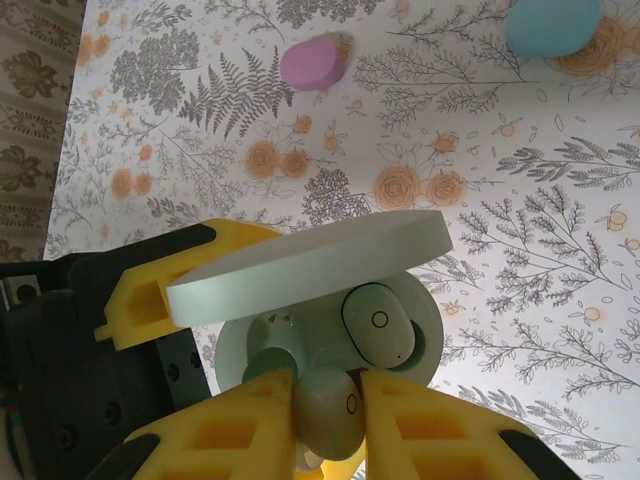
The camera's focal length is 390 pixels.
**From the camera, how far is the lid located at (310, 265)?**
The lid located at (310, 265) sits about 6.3 cm away.

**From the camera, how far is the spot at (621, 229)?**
The spot at (621, 229) sits about 26.9 cm away.

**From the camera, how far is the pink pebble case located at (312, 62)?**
The pink pebble case located at (312, 62) sits about 35.6 cm away.

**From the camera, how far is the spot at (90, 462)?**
The spot at (90, 462) sits about 10.6 cm away.

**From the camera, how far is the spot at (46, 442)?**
The spot at (46, 442) sits about 9.9 cm away.

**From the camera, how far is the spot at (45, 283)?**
The spot at (45, 283) sits about 12.2 cm away.

